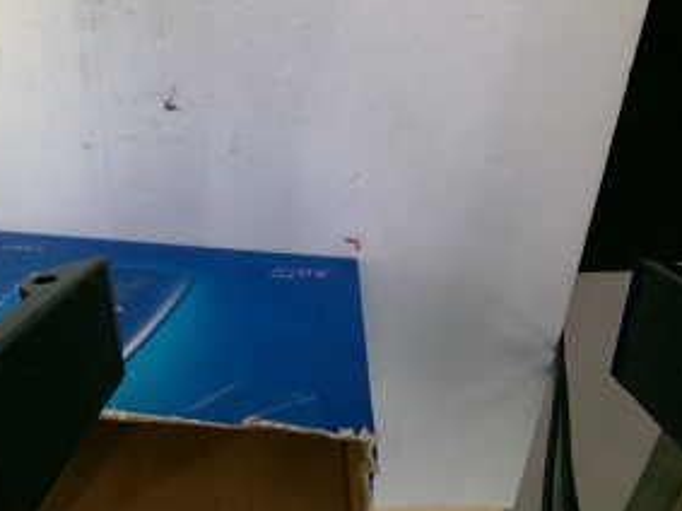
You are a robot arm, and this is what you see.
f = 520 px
* **the box located at x=220, y=326-to-pixel x=521, y=459 depth gap:** 0.16 metres
* **pixel x=95, y=215 observed depth:** 0.32 metres
* **pixel x=295, y=256 range from camera:** 0.33 metres
* **viewer distance to pixel x=413, y=268:** 0.34 metres
* **pixel x=473, y=485 camera distance:** 0.41 metres
